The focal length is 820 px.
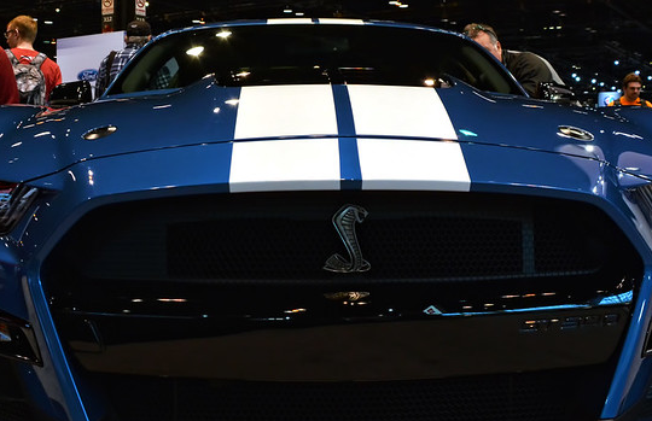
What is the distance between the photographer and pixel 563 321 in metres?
1.25

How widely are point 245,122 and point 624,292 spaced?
70cm

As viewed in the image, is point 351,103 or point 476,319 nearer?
point 476,319

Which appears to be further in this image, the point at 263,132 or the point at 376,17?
the point at 376,17

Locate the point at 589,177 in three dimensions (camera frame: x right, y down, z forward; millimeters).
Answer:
(424, -52, 1318)

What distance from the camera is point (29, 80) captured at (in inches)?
187

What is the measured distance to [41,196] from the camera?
1.32 meters

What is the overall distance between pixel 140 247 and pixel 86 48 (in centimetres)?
839

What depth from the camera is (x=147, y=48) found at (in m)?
2.59

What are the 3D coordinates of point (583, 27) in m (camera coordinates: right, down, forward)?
(6.08, -4.33, 19.51)

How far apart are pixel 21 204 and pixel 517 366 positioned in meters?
0.83

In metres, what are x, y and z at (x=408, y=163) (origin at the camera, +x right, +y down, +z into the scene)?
(0.13, -0.07, 1.29)

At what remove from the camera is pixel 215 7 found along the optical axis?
19203mm

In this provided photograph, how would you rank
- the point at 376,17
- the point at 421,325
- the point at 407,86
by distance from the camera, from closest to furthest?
the point at 421,325 < the point at 407,86 < the point at 376,17

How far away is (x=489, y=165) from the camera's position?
130 cm

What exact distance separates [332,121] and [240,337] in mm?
435

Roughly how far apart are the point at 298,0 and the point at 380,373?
17.4 meters

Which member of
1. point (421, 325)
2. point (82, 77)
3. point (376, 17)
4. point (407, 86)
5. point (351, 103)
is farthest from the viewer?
point (376, 17)

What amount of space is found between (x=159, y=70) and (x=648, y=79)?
30.5 meters

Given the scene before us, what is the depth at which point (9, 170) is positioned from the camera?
138 centimetres

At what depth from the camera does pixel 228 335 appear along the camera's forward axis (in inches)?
47.7

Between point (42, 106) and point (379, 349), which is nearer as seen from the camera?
point (379, 349)

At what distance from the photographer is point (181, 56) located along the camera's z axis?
8.29 feet
